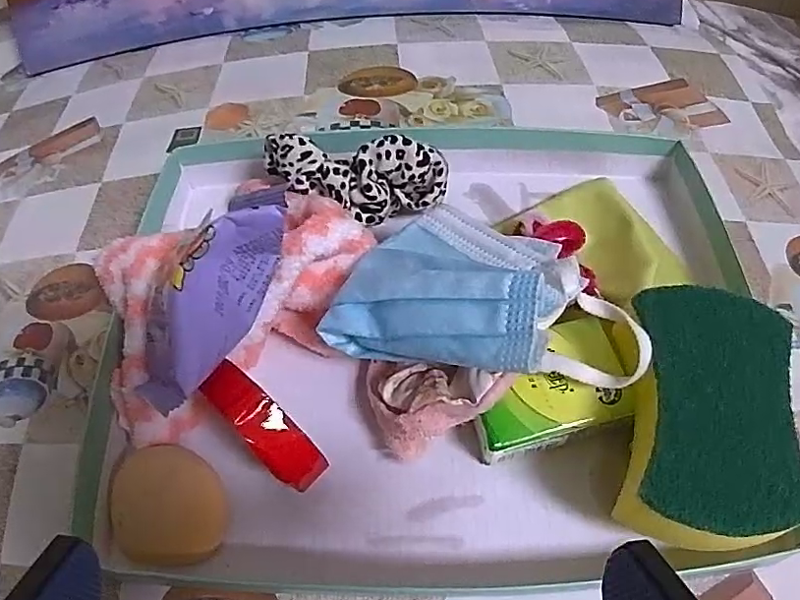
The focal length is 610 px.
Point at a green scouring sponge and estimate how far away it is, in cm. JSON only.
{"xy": [714, 476], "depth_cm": 17.1}
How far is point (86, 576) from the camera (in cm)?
9.7
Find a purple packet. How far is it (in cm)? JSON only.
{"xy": [206, 303], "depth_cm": 20.1}
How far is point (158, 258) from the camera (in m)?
0.246
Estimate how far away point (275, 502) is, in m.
0.238
